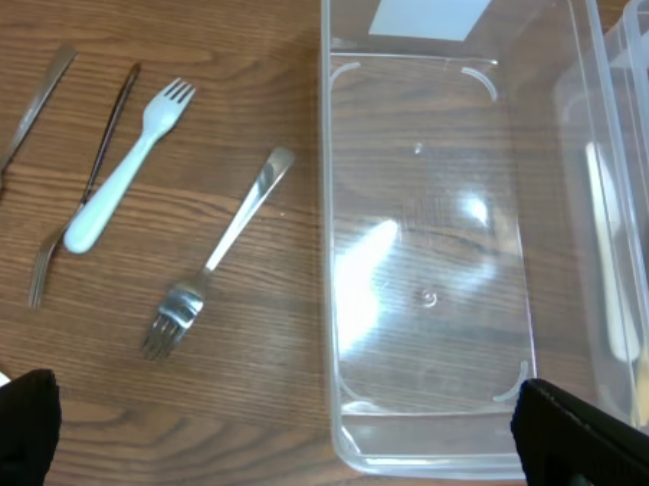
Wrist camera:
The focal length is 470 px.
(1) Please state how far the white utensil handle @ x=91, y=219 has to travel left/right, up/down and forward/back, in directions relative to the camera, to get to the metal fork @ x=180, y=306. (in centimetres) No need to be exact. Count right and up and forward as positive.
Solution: (+7, -6, -1)
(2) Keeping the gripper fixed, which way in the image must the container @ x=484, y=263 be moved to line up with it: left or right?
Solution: left
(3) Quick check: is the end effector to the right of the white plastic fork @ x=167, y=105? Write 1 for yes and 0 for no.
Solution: 1
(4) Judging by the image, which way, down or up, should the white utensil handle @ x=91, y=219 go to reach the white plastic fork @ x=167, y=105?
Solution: up
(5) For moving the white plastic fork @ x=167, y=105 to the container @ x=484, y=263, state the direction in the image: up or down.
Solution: down
